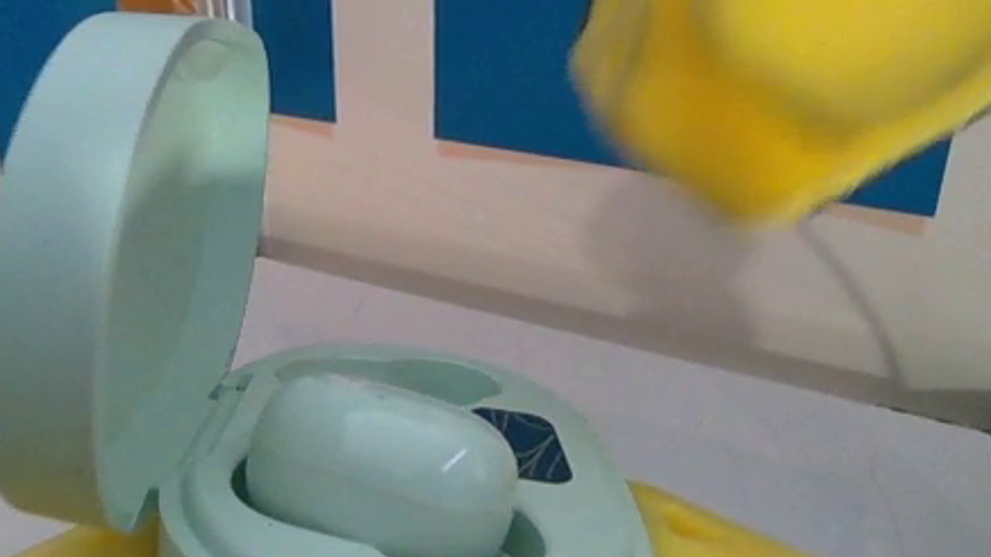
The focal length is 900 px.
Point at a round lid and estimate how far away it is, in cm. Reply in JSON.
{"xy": [80, 242], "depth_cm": 5.2}
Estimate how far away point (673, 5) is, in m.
0.078
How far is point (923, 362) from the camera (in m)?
0.691
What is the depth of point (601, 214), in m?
0.789
